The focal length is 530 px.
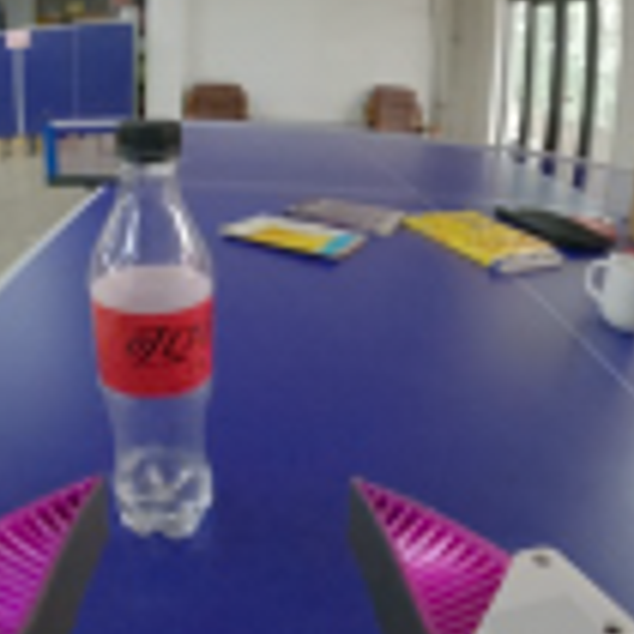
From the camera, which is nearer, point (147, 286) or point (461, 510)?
point (147, 286)

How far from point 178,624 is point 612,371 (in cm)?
53.6

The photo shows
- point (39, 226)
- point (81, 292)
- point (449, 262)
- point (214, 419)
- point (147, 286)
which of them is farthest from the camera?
point (39, 226)

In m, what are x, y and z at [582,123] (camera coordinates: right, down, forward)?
(2.621, -1.764, 4.342)

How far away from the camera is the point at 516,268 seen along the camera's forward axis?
834mm

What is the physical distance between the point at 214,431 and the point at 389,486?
0.145 meters

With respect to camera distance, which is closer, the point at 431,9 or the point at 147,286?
the point at 147,286

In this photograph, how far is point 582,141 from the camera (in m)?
4.391

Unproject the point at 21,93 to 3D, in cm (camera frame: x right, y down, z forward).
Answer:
(-348.0, -270.1, 521.7)

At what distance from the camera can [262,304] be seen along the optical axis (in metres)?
0.638

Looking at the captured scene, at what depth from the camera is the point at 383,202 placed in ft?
3.886

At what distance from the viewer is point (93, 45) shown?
510.9cm

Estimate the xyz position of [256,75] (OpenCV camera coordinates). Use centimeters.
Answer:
(-65.3, -290.2, 587.3)

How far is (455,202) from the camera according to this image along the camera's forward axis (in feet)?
4.188

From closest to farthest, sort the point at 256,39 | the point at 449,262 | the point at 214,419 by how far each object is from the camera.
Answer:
the point at 214,419 → the point at 449,262 → the point at 256,39

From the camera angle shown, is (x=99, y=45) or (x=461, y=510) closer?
(x=461, y=510)

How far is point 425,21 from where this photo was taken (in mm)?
5858

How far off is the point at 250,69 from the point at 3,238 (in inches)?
153.49

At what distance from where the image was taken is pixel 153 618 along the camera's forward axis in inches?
9.79

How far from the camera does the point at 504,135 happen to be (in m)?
5.847

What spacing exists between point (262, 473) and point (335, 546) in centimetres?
8.3

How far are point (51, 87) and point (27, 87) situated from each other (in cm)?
32.8

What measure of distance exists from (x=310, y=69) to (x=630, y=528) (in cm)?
644.0
